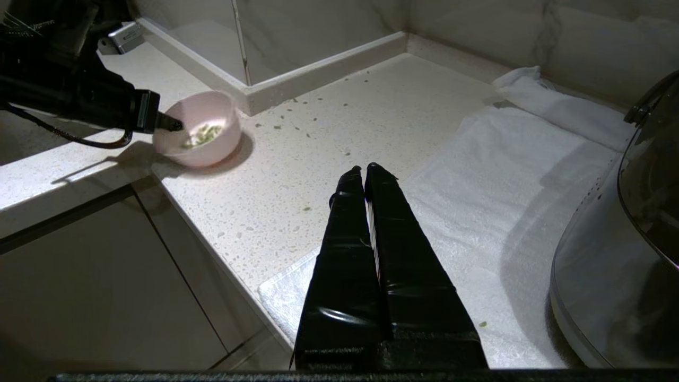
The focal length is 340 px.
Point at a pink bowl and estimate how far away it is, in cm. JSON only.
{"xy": [203, 109], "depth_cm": 52.9}
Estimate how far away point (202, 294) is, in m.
0.79
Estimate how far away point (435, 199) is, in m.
0.43
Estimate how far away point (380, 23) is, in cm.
70.5
